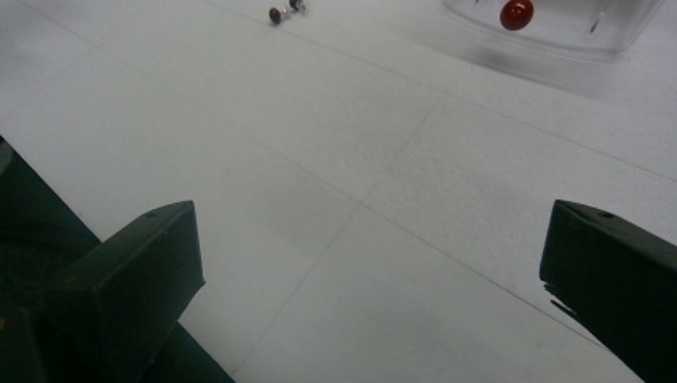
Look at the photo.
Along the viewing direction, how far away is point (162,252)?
7.2 cm
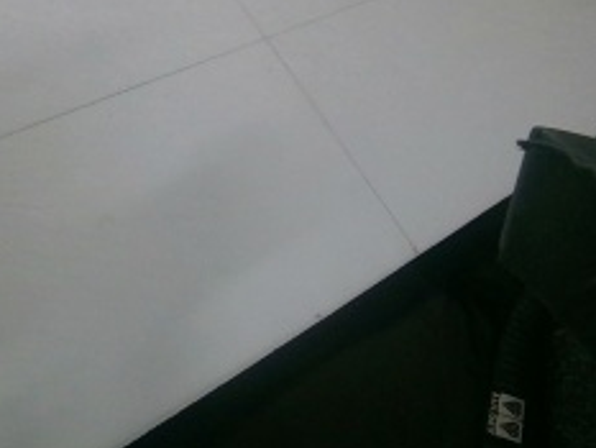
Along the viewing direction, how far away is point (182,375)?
16.9 cm
